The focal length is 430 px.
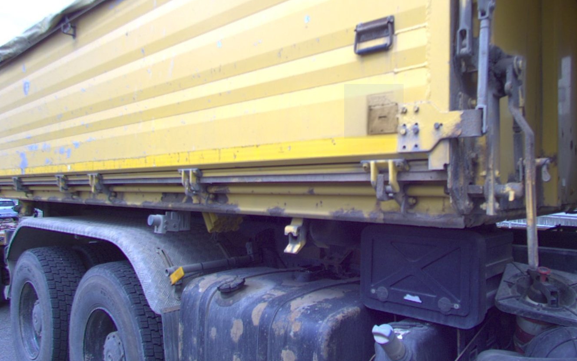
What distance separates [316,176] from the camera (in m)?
1.42

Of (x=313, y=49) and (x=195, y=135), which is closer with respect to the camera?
(x=313, y=49)

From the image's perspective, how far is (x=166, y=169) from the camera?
96.5 inches

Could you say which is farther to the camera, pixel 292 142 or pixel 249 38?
pixel 292 142

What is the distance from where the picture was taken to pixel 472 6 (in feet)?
3.31

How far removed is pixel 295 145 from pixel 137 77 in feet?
2.56

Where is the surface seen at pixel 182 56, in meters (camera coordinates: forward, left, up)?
(1.62, 0.39, 0.44)

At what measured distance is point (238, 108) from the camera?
75.8 inches

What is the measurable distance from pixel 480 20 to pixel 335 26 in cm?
47

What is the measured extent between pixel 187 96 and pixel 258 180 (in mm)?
422

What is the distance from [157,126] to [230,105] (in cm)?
32

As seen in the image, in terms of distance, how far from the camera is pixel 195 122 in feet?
6.45

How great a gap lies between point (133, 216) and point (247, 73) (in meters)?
1.69

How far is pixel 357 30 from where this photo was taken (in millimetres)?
1291

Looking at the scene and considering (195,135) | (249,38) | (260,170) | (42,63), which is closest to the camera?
(249,38)

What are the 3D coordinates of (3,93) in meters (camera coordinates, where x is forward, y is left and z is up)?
(3.73, 2.34, 0.69)

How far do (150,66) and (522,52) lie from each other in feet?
4.36

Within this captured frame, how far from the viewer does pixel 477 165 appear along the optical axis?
38.4 inches

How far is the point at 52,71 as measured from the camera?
9.55 ft

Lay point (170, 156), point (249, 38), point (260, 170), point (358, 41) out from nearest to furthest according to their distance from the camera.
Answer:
1. point (358, 41)
2. point (249, 38)
3. point (260, 170)
4. point (170, 156)

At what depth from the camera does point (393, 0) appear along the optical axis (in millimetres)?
1091

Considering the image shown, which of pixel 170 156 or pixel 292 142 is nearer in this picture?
pixel 292 142

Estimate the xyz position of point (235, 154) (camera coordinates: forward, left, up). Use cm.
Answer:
(192, 23, 11)
